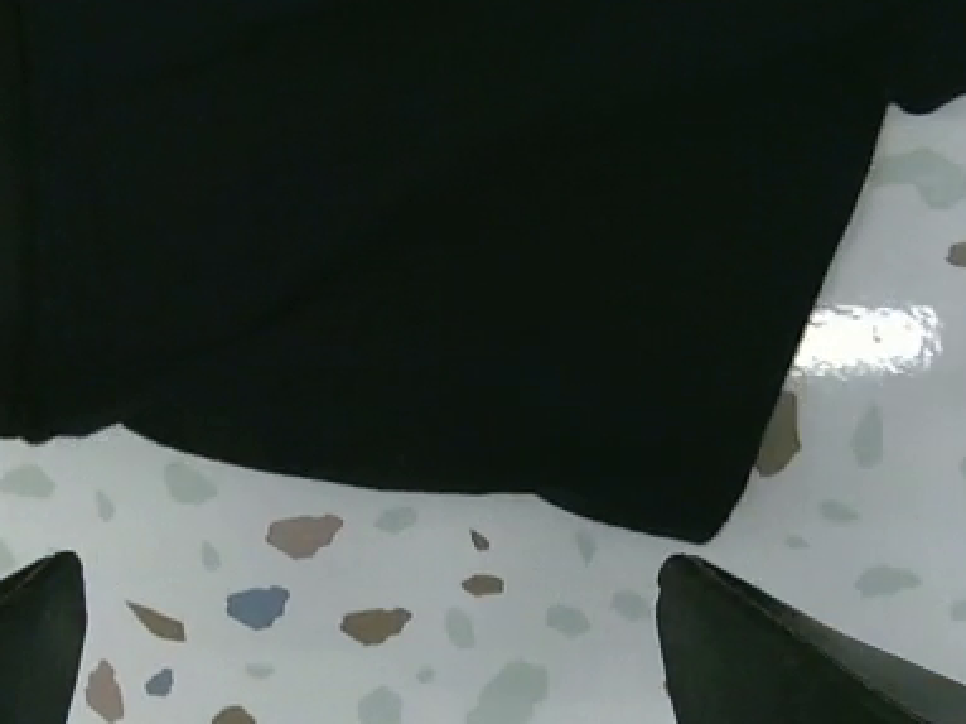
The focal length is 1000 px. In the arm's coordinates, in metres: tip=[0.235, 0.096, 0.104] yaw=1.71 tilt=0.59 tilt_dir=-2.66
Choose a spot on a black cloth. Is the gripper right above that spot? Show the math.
Black cloth: pixel (361, 162)
Where the gripper would land: (458, 420)
Offset right in the picture ≈ -0.021 m
Offset up in the picture ≈ 0.058 m
Picture right, in the arm's axes = (cos(yaw), sin(yaw)) = (cos(1.71), sin(1.71)) = (-0.139, 0.990)
Picture up, in the arm's axes = (-sin(yaw), cos(yaw)) = (-0.990, -0.139)
Move = offset right × picture right + offset up × picture up = -0.021 × (-0.139, 0.990) + 0.058 × (-0.990, -0.139) = (-0.055, -0.029) m
New position = tip + move = (0.235, 0.096) + (-0.055, -0.029) = (0.180, 0.067) m
Length of the move = √((-0.055)² + (-0.029)²) = 0.062 m
Lined up (within 0.02 m)? 0.062 ≥ 0.02, so no
